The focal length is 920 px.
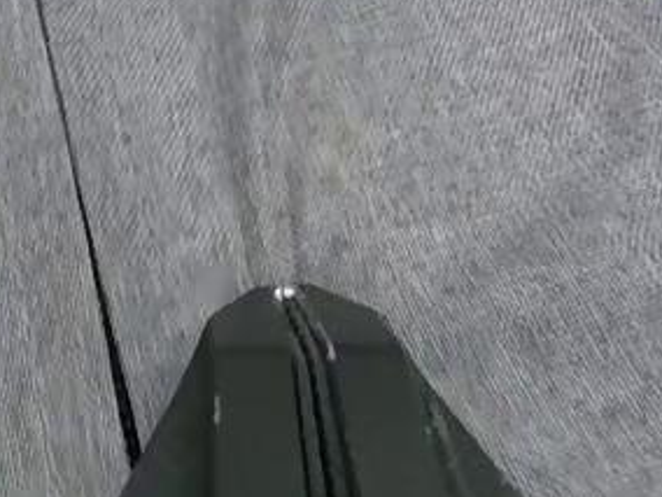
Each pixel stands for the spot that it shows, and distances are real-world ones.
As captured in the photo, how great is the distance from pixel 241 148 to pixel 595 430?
0.050 metres

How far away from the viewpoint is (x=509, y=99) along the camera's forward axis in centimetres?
11.8

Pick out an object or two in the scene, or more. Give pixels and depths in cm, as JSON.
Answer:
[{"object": "grey fabric", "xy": [381, 89], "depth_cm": 11.8}]

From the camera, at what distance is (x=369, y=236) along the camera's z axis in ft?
0.353

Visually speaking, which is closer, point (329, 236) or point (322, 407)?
point (322, 407)

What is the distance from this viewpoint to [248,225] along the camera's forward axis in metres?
0.106

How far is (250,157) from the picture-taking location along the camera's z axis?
11.0 centimetres

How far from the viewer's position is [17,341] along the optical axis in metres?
0.096

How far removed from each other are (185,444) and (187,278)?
0.115 feet

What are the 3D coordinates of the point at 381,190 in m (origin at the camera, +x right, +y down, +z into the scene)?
(0.006, -0.007, 0.111)

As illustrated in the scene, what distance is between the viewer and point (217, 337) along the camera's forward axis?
7.8 cm

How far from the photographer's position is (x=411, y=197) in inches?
4.35

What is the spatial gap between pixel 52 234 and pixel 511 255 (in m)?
0.052

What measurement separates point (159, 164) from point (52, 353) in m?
0.026

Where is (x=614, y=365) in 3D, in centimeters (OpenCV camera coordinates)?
(3.0, 1.3, 10.5)

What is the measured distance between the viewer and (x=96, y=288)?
0.100 meters

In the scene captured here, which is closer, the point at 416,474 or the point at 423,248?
the point at 416,474
